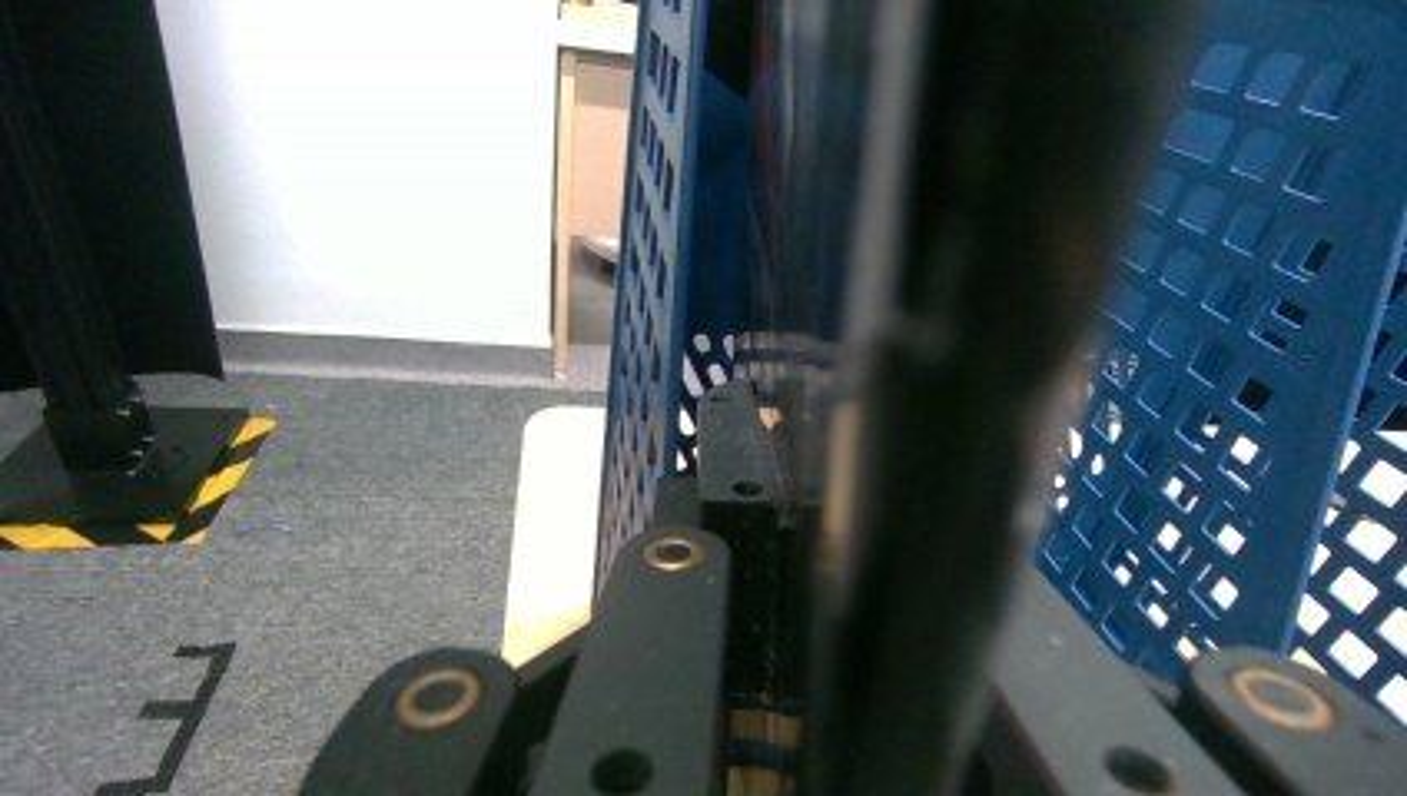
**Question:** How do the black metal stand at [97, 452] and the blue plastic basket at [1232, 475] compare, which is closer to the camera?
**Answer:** The blue plastic basket is closer to the camera.

